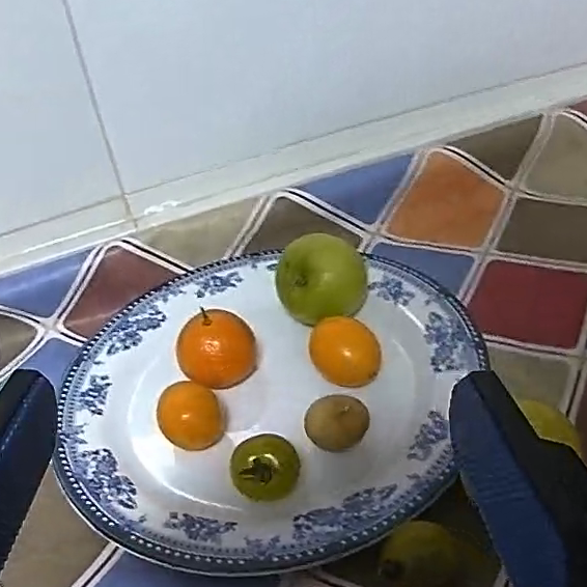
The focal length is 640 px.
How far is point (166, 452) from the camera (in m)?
0.286
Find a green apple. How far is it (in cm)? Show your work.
Pixel: (322, 275)
Edges: (276, 288), (367, 266)
Size in the image = √((367 − 276)² + (288 − 266)²) = 94 px
Physical size ≈ 4.9 cm
Distance from the camera = focal length × physical size ÷ size in the image = 640 × 4.9 ÷ 94 = 33.4 cm
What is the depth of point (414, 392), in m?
0.287
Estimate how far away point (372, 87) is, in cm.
42.0
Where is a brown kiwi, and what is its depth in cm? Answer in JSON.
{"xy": [336, 421], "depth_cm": 26.1}
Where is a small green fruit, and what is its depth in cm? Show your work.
Pixel: (262, 464)
Edges: (229, 467), (300, 467)
Size in the image = 300 − 229 = 71 px
Physical size ≈ 2.9 cm
Distance from the camera = focal length × physical size ÷ size in the image = 640 × 2.9 ÷ 71 = 26.1 cm
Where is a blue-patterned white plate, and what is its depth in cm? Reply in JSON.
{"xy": [417, 441], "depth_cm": 25.7}
